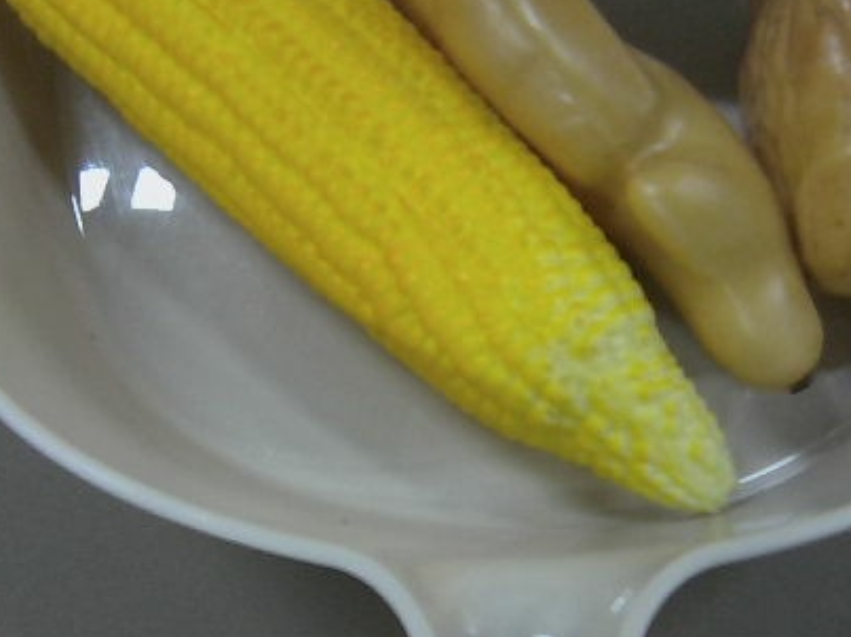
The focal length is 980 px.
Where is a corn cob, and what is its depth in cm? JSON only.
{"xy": [237, 39], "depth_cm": 17.6}
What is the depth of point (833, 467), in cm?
18.2
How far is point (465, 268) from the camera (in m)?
0.17
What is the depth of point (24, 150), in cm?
19.9
